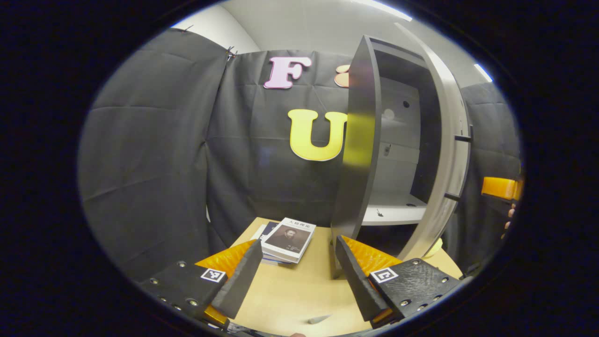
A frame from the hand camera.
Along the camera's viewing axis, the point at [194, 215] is 71.0cm out.
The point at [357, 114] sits 44.0cm from the camera.
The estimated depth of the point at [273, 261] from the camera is 49.2cm.
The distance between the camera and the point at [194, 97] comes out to 61.5cm.
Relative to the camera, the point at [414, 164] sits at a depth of 56.8cm.
